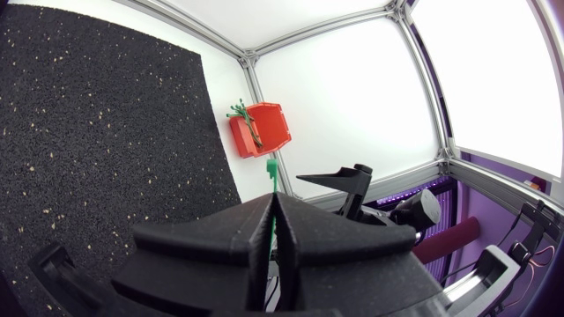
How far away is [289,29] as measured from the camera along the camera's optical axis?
0.752 metres

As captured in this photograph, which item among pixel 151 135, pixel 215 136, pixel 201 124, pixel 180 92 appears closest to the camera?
pixel 151 135

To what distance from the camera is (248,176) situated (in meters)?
0.623

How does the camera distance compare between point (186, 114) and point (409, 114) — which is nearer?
point (186, 114)

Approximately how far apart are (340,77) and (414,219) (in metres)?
0.682

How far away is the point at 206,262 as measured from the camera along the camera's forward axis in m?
0.037

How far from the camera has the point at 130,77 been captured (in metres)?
0.273

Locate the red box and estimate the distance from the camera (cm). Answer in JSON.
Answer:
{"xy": [262, 129], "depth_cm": 76.7}

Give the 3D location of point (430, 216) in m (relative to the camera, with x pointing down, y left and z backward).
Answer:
(0.100, -0.215, -0.198)

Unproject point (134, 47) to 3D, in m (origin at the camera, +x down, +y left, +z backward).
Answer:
(-0.184, 0.268, -0.284)

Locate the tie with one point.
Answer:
[271,172]

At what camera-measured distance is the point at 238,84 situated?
754 millimetres

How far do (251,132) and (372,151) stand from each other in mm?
507

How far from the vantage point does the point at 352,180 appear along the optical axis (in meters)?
0.241

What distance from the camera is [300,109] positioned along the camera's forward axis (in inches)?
33.10

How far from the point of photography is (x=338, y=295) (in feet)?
0.091

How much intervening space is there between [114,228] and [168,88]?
293 mm

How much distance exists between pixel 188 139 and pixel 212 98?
0.661ft

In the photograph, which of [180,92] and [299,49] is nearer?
[180,92]
